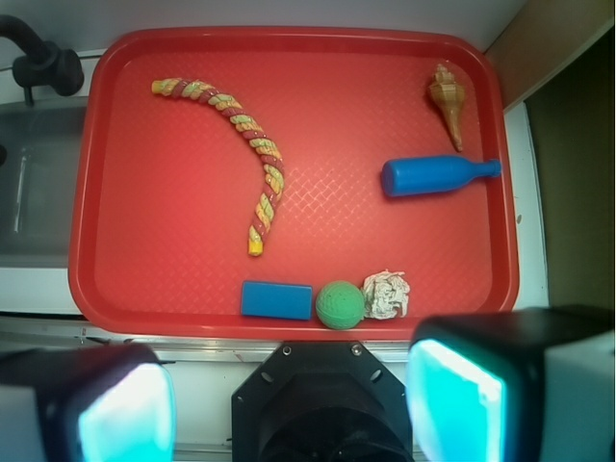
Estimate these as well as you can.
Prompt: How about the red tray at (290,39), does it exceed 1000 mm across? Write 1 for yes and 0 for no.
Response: 0

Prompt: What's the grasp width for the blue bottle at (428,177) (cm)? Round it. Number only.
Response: 3

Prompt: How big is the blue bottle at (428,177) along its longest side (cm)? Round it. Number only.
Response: 12

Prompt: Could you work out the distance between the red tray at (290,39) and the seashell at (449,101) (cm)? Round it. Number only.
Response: 17

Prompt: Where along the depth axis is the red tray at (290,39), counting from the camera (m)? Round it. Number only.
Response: 0.31

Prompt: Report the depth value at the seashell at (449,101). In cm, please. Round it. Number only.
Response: 30

